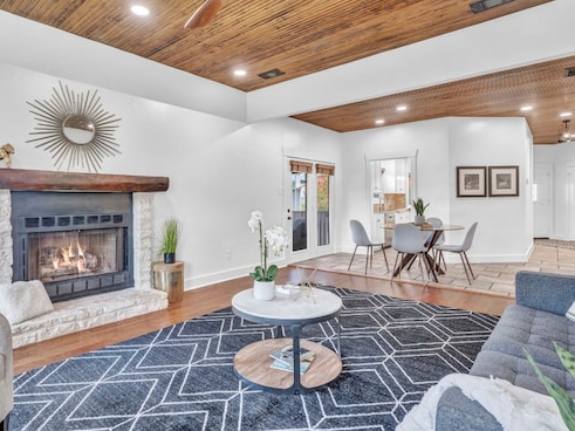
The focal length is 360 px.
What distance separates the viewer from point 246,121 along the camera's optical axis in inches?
210

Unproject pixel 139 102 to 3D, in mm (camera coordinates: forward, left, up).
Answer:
(4030, 1708, 1306)

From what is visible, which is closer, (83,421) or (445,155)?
(83,421)

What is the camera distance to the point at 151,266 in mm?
4134

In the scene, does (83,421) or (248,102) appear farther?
(248,102)

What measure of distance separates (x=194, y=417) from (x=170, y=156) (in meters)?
3.17

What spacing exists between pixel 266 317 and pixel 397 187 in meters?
7.49

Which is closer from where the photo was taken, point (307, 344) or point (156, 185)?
point (307, 344)

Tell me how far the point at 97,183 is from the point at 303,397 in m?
2.79

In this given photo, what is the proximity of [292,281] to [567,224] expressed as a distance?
347 inches

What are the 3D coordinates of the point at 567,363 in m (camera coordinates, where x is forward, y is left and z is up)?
(0.59, -0.41, -0.22)

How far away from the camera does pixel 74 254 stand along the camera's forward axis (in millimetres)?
3653

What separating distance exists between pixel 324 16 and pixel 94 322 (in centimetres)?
347

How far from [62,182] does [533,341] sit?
3.73 m

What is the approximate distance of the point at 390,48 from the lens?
3.89 meters

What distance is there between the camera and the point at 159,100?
419 centimetres

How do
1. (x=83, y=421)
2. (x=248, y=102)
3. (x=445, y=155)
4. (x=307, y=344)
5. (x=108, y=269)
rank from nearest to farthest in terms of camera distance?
(x=83, y=421)
(x=307, y=344)
(x=108, y=269)
(x=248, y=102)
(x=445, y=155)

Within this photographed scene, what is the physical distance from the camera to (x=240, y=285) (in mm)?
4924

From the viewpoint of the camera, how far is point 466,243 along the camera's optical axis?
17.5 ft

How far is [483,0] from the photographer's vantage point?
3.02 m

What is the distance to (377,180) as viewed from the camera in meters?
7.96

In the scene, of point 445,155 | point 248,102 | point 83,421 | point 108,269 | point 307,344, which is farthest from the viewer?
point 445,155

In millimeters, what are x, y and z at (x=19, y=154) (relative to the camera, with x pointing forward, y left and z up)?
(3095, 2439, 559)
